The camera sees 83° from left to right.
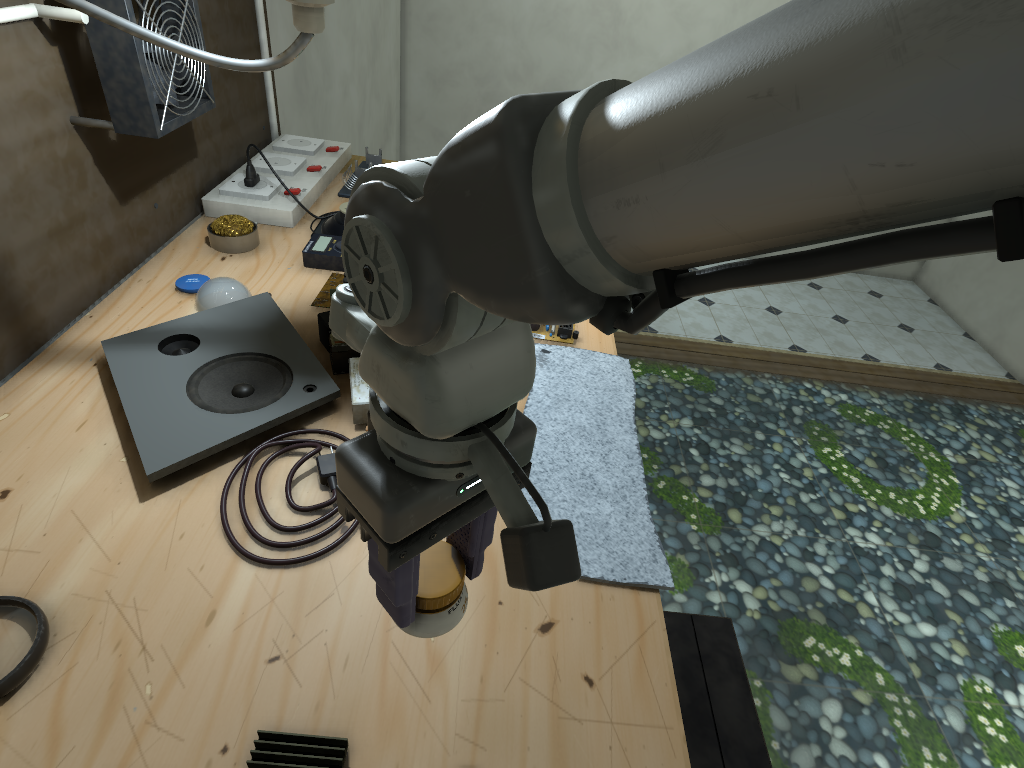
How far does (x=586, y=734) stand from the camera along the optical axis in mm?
423

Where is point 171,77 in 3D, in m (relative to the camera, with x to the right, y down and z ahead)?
(-0.406, -0.365, 0.693)

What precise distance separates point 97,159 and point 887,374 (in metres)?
2.482

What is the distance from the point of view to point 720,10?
2.298 metres

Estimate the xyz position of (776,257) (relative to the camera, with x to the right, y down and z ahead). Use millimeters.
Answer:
(61, -29, 133)

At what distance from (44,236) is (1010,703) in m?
1.910

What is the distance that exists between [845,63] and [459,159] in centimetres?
9.7

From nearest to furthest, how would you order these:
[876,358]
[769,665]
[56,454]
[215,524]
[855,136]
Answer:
[855,136]
[215,524]
[56,454]
[769,665]
[876,358]

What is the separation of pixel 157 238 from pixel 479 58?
6.466ft

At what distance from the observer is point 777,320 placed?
2.468m

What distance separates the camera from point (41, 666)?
0.413m

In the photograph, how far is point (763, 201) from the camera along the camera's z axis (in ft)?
0.385

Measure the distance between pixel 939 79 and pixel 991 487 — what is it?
225.0 cm

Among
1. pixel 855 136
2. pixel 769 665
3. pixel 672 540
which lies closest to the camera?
pixel 855 136

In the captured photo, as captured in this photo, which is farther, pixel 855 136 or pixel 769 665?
pixel 769 665

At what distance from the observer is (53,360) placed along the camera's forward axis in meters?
0.662

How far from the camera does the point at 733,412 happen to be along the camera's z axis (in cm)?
193.2

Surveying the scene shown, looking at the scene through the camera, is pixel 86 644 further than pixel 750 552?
No

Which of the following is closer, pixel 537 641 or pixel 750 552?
pixel 537 641

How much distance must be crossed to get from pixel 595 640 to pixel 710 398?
1622mm

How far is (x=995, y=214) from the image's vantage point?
0.100 meters

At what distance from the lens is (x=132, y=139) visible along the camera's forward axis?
792mm

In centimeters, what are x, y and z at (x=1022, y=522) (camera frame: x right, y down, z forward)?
(148.5, 40.3, 169.4)
